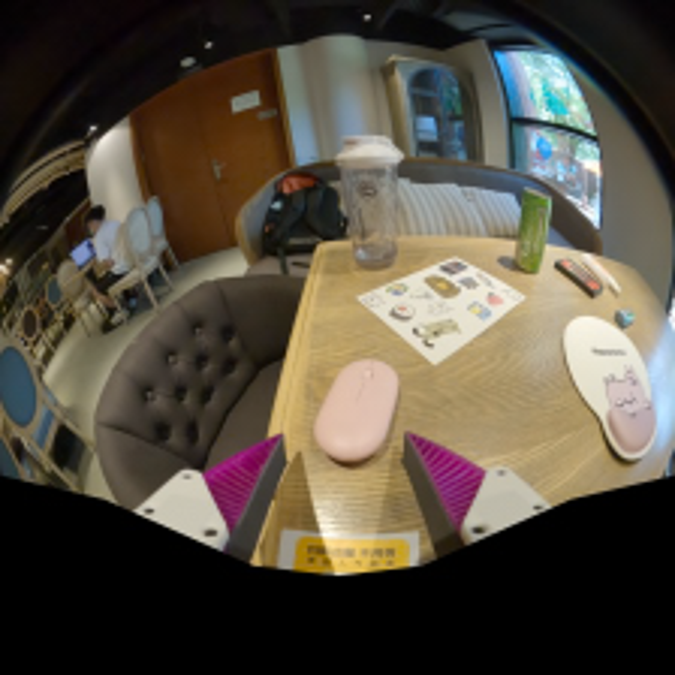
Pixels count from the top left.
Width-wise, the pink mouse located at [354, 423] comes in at 5.8 cm.
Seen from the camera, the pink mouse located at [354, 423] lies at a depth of 20.8 cm.
